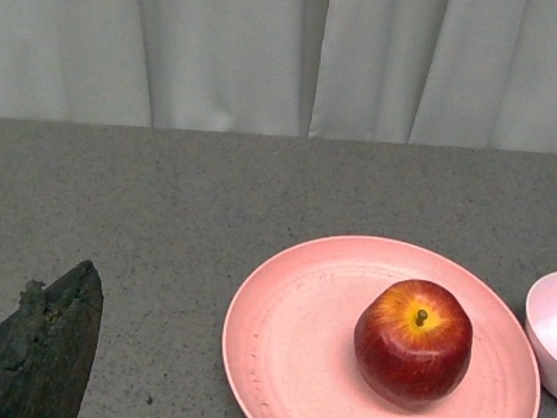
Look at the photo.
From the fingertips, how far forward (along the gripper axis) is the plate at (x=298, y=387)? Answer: Approximately 193 millimeters.
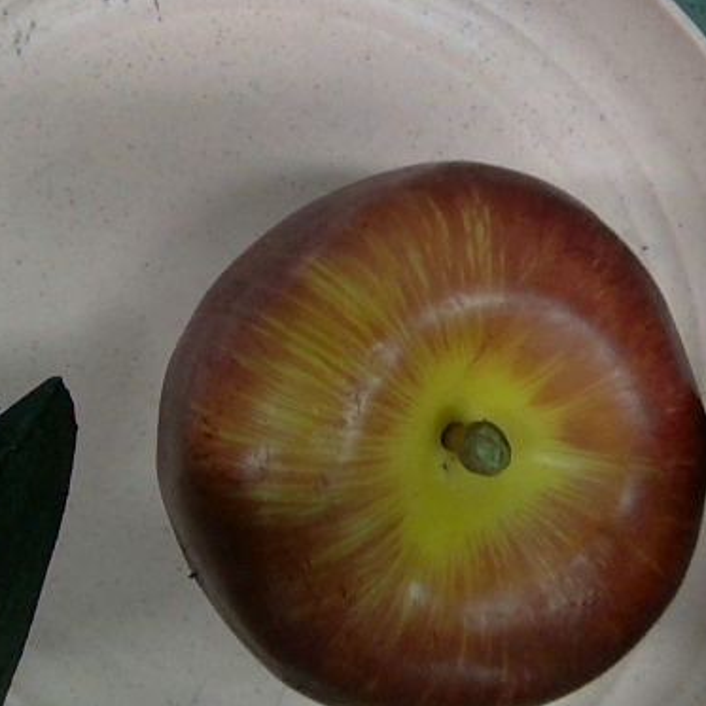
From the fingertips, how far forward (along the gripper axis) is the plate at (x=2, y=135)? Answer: Approximately 72 millimeters.
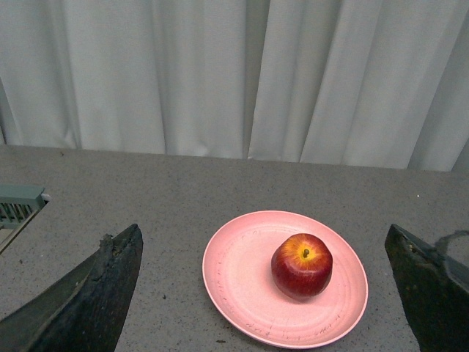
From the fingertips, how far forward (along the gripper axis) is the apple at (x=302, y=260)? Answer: Approximately 184 millimeters.
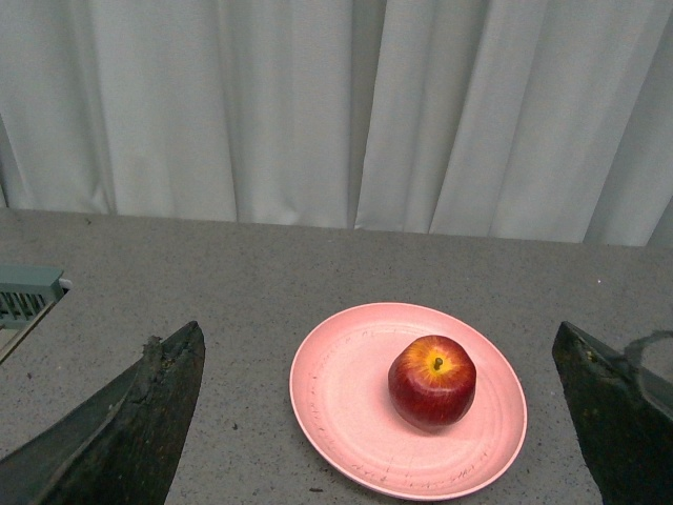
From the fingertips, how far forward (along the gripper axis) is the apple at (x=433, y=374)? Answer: Approximately 185 millimeters.
